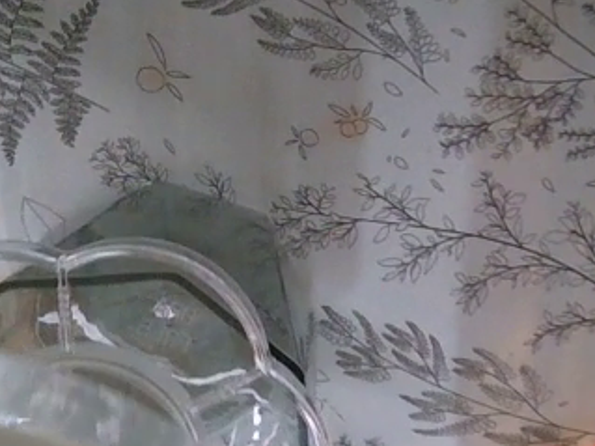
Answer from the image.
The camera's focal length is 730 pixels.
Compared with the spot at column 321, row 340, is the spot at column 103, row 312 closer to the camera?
Yes.
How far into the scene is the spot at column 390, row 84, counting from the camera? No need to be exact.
Somewhere near 9 inches.
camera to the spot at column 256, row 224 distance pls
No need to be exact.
I'd estimate 9 inches.
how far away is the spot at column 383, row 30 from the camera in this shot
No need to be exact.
9 inches or so.
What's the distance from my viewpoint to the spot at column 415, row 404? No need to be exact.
Somewhere near 10 inches.
